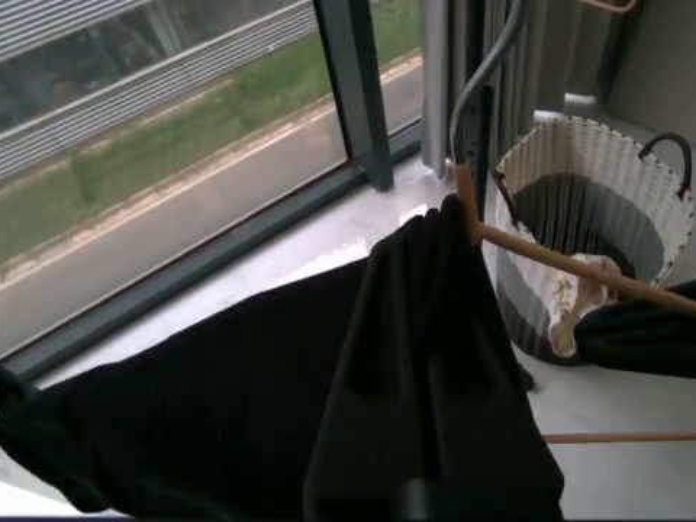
Judging by eye, the spot at pixel [41, 232] is 1.2 metres from the camera.
Along the camera's viewing axis, the spot at pixel [196, 282] is 1.5 metres out.
From the viewpoint of this photo, the spot at pixel [318, 181] is 1.6 metres away.
The camera sees the spot at pixel [373, 197] at a depth of 1.6 metres.
